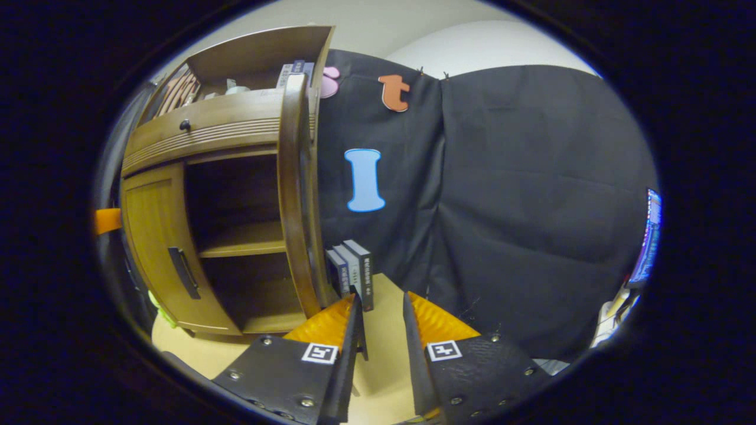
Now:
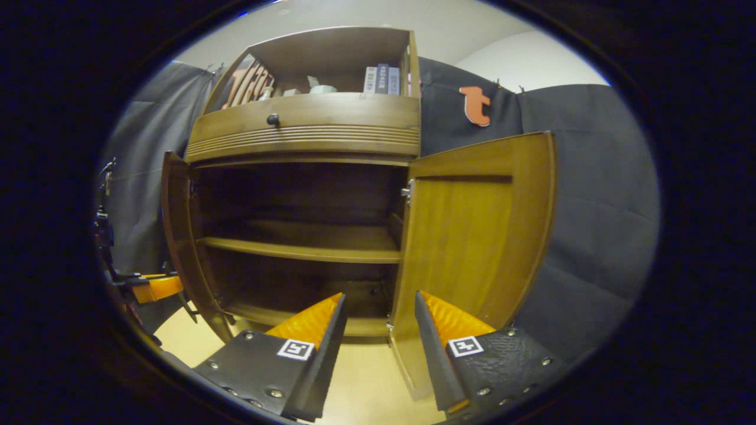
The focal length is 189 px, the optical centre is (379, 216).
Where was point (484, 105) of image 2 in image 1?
[403, 91]
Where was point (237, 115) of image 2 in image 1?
[161, 124]
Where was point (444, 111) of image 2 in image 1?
[361, 100]
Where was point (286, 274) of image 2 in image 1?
[224, 281]
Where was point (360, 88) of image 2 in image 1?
[273, 85]
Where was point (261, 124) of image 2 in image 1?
[176, 130]
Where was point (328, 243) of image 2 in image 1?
[247, 240]
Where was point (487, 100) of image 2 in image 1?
[406, 86]
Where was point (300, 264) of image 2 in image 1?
[235, 269]
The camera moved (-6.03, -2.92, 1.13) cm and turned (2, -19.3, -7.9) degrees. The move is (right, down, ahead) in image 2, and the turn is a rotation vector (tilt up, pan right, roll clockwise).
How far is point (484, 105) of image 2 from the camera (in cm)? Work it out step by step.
Same point in image 1: (403, 91)
Lens distortion: too large to triangulate
Estimated depth ≈ 73.5 cm
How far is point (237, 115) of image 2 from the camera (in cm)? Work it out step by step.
Same point in image 1: (161, 124)
Lens distortion: too large to triangulate
Estimated depth ≈ 26.5 cm
